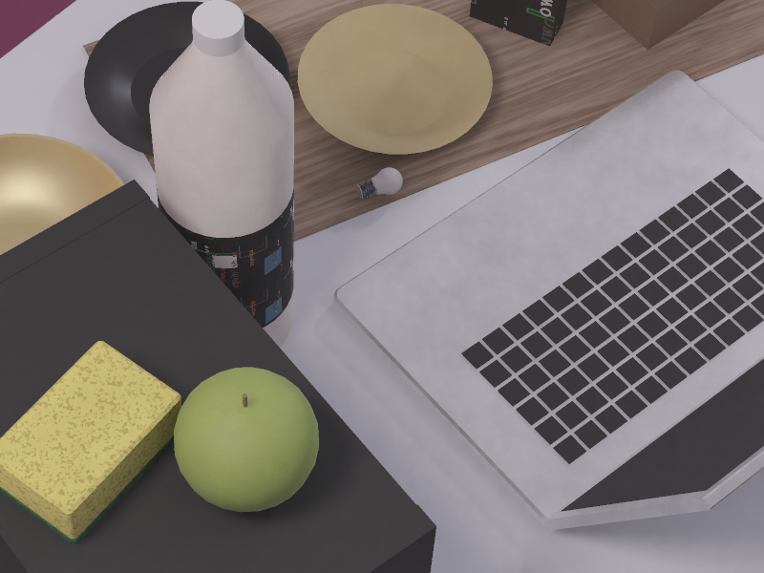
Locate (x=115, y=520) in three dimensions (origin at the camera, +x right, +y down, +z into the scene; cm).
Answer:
(-14.6, 12.8, 107.8)

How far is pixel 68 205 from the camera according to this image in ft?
4.691

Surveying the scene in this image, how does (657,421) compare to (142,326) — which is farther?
(657,421)

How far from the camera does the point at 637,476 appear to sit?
49.40 inches

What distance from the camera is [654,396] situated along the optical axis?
135.4 centimetres

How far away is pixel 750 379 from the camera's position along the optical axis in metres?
1.327

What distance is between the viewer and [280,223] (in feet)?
4.134

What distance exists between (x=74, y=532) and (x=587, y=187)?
54.8 cm

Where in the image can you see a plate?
(394, 78)

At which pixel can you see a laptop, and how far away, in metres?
[595,314], 1.390 metres

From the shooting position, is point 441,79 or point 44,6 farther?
point 44,6

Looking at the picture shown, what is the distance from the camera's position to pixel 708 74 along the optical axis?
153.4 cm

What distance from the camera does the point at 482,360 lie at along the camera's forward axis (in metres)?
1.365

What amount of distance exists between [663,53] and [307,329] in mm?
378

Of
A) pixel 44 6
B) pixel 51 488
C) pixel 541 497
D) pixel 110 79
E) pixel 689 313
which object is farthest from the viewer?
pixel 44 6

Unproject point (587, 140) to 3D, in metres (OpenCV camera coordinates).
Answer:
(0.154, -0.109, 1.478)

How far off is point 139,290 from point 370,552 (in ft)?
0.710

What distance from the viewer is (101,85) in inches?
58.54

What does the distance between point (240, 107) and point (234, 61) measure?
29 millimetres
